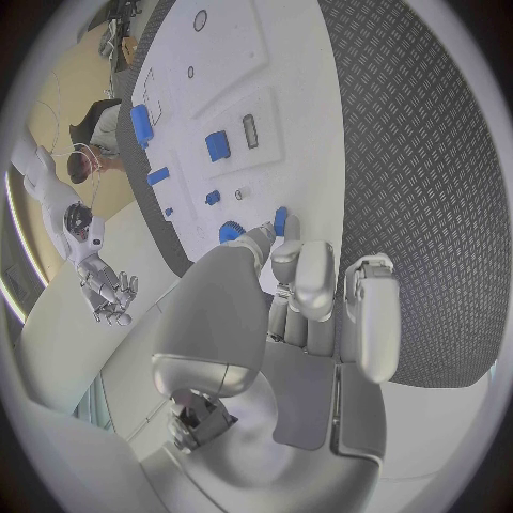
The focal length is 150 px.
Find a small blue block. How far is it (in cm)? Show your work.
Pixel: (218, 146)
Endpoints: (214, 133), (221, 157)
Size in pixels = √((221 − 214)² + (157 − 133)²) = 25 px
Physical size ≈ 2.2 cm
Distance = focal length × physical size ÷ size in pixels = 150 × 2.2 ÷ 25 = 13.2 cm
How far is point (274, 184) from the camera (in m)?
0.14
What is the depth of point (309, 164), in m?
0.11
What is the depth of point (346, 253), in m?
0.13
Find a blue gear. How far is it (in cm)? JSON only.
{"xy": [230, 230], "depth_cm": 19.4}
